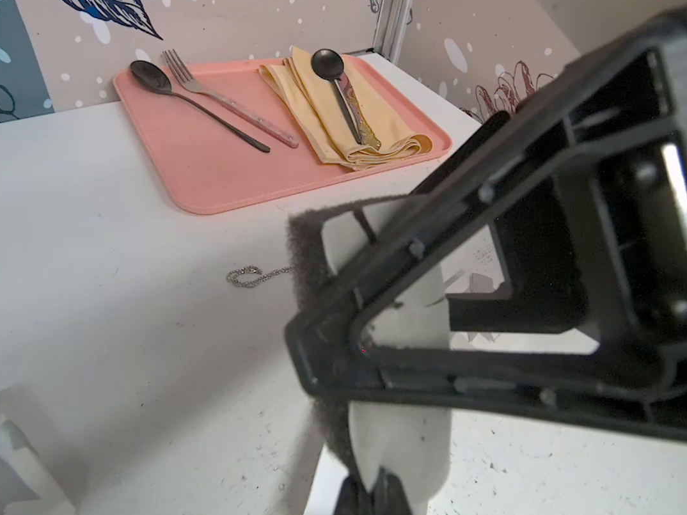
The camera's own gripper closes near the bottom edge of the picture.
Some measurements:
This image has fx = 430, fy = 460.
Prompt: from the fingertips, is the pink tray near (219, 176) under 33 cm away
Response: No

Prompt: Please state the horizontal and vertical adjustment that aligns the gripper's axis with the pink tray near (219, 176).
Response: Left by 16.0 cm and down by 5.7 cm

